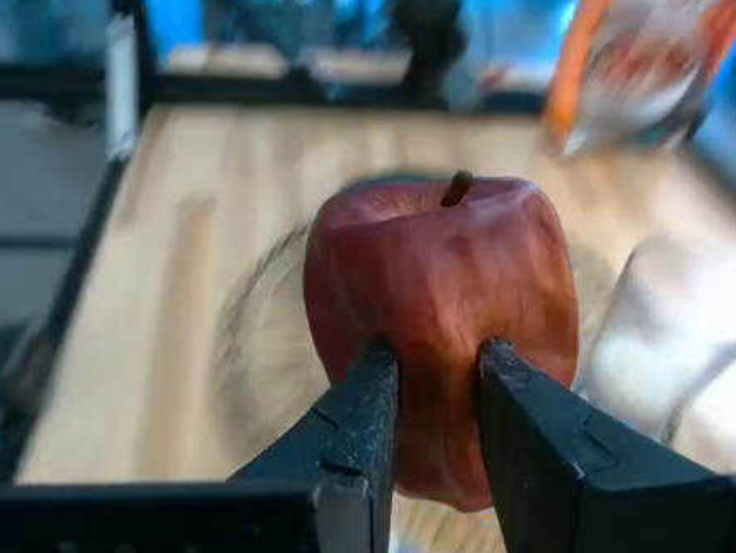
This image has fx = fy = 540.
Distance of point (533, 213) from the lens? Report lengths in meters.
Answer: 0.115 m
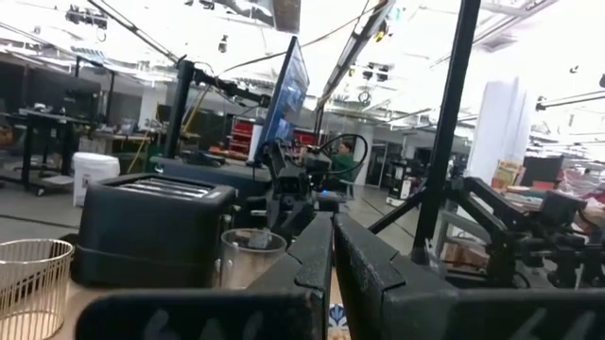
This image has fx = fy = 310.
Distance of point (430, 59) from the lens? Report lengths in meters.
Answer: 5.021 m
